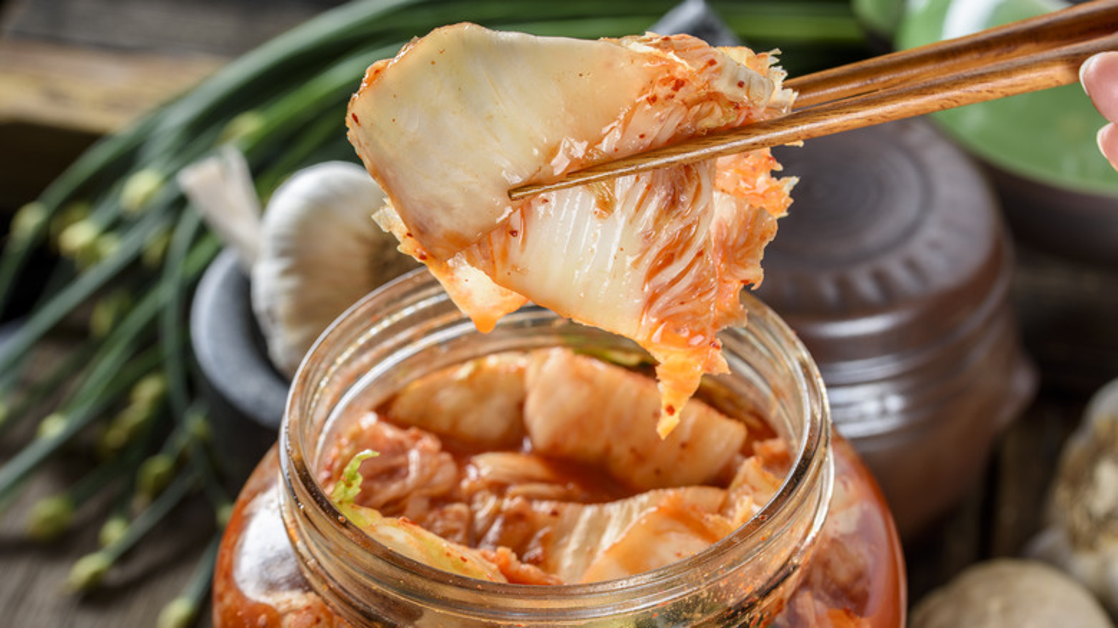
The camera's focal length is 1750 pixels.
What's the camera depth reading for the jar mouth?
About 253 mm

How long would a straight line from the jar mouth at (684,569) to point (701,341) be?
About 35 mm

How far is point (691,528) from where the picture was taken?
About 274 mm

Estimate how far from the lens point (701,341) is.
About 265 mm

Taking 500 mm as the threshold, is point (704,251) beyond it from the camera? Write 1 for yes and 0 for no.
0

